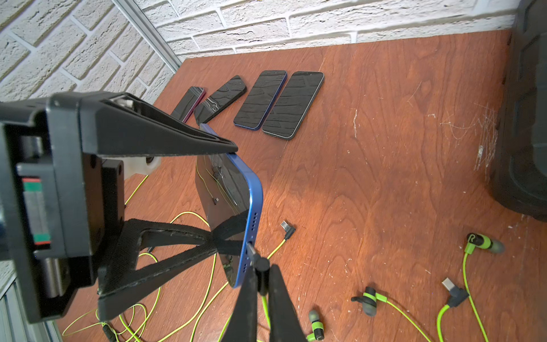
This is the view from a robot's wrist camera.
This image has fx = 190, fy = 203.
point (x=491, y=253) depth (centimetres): 18.4
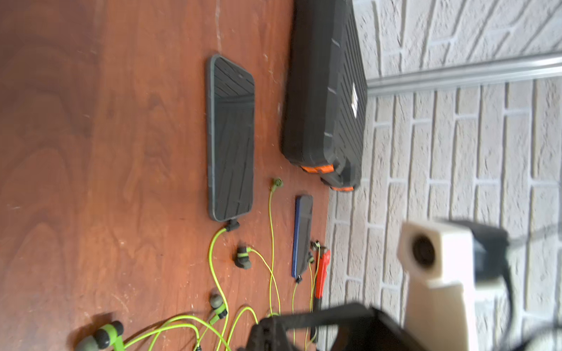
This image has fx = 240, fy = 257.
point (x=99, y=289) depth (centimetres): 13.9
